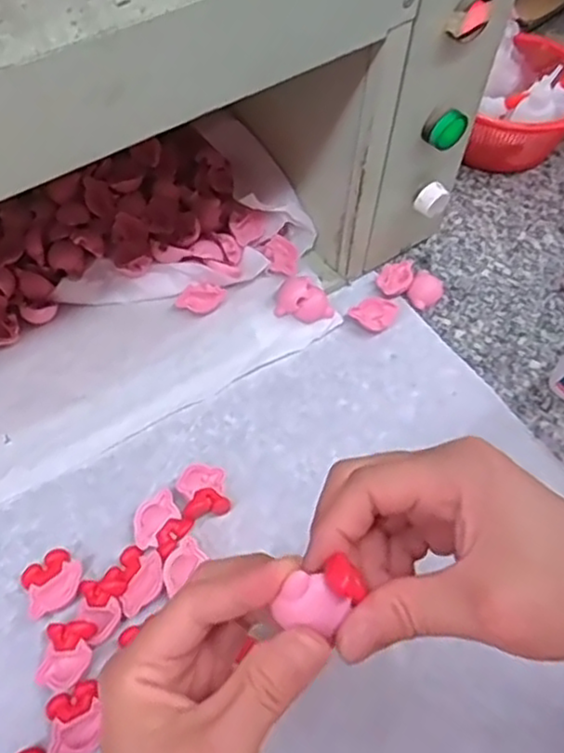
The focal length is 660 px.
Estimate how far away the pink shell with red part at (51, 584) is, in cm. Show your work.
Endpoints: (24, 589), (81, 564)
True size ≈ 3.9 cm
Size in pixels = sqrt((81 - 24)^2 + (589 - 564)^2) = 62 px
Depth = focal length * true size / size in pixels = 660 * 3.9 / 62 = 41.5 cm
